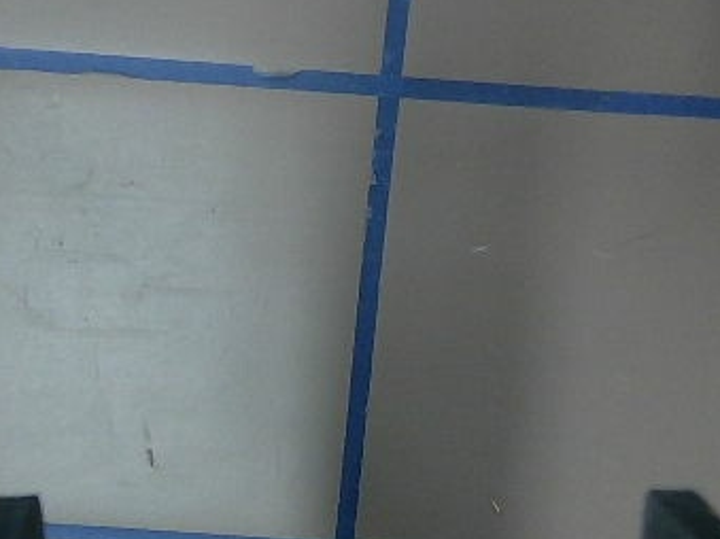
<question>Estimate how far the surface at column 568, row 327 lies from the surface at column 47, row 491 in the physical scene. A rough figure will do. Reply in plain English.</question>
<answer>From the surface at column 47, row 491 to the surface at column 568, row 327 it is 272mm.</answer>
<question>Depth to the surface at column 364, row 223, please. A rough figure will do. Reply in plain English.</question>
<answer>The distance from the camera to the surface at column 364, row 223 is 475mm.</answer>
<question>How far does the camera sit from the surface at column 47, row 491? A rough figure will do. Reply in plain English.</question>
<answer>As far as I can tell, the surface at column 47, row 491 is 492mm from the camera.</answer>
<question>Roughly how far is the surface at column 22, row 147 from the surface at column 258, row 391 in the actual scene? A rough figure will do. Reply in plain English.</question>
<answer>Measured in 3D, the distance from the surface at column 22, row 147 to the surface at column 258, row 391 is 163mm.</answer>
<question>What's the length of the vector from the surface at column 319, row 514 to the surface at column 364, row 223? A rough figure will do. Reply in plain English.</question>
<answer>Taking depth into account, the surface at column 319, row 514 and the surface at column 364, row 223 are 152mm apart.</answer>
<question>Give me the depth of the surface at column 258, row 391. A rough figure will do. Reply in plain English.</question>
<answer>In this image, the depth of the surface at column 258, row 391 is roughly 489mm.</answer>
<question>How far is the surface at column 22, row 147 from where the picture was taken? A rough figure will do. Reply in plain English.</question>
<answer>Measured from the camera, the surface at column 22, row 147 is 454mm away.</answer>
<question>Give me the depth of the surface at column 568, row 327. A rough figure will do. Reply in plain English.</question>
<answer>The camera depth at the surface at column 568, row 327 is 494mm.</answer>
